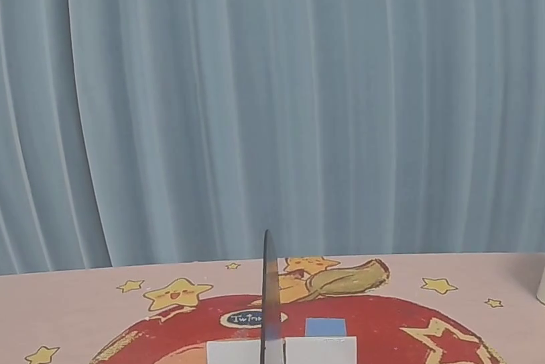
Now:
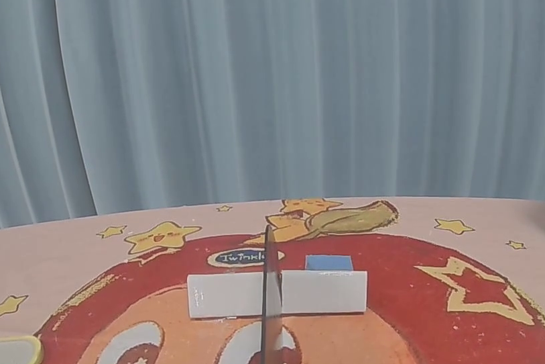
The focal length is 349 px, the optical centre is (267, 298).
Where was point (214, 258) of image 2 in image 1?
[226, 319]
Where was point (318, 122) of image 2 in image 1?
[319, 172]
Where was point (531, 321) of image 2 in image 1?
out of view
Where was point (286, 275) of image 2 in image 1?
[289, 340]
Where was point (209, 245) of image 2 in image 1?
[221, 305]
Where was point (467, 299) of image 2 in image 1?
[443, 359]
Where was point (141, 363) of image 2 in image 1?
out of view
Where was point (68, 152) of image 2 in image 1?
[82, 194]
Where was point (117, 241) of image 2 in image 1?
[137, 296]
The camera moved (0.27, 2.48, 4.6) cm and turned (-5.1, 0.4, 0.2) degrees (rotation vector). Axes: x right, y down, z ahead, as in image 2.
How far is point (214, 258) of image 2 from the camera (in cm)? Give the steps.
Match in image 1: (226, 319)
Lens distortion: small
Corrected for the turn = (226, 319) rotated by (5.1, -0.4, -0.2) degrees = (224, 288)
Shift in y = 288 - 258 = 30 px
Pixels from centre = 288 - 298 = -10 px
Depth = (focal length · move down - pixels from centre · move ahead) / shift = (349 · 2.48 - (-10) · 4.6) / 30 = (865.52 - (-46)) / 30 = 911.52 / 30 = 30.4 cm
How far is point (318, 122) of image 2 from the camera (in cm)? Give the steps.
Match in image 1: (319, 172)
Lens distortion: too large to triangulate
Depth by eye ≈ 77.2 cm
